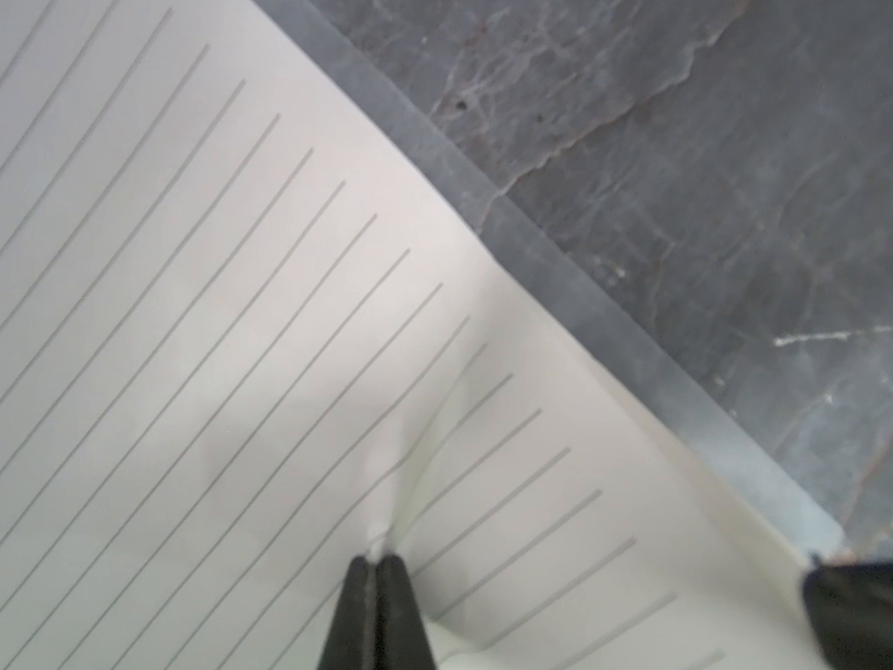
Expressed in the hand's own frame, the displacement to the page near (121, 351) is 5 centimeters to the left, 4 centimeters up and 2 centimeters forward.
